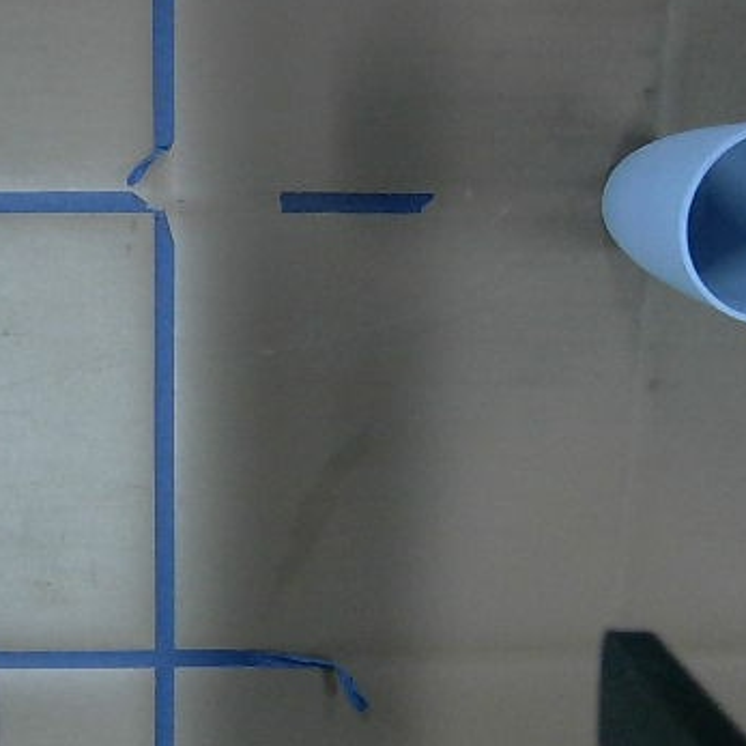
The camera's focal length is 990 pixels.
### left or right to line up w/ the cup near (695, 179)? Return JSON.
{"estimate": "right"}

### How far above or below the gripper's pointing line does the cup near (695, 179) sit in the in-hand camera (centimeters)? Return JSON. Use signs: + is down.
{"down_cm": -7.4}

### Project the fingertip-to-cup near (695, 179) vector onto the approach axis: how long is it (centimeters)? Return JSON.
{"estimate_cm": 22.6}

